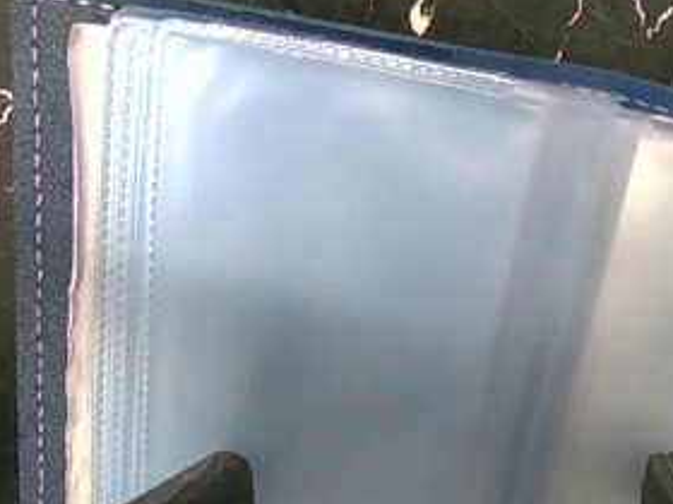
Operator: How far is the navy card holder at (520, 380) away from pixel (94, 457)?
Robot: Approximately 6.8cm
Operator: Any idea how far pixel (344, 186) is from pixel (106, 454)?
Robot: Approximately 5.8cm
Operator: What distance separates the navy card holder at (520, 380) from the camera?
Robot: Approximately 14.2cm
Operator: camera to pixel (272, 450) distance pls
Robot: Approximately 15.2cm
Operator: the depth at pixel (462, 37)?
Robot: Approximately 14.6cm
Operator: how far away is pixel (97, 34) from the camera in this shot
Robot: Approximately 13.5cm
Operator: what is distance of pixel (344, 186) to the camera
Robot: Approximately 13.7cm
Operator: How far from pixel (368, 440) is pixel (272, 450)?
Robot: Approximately 1.6cm
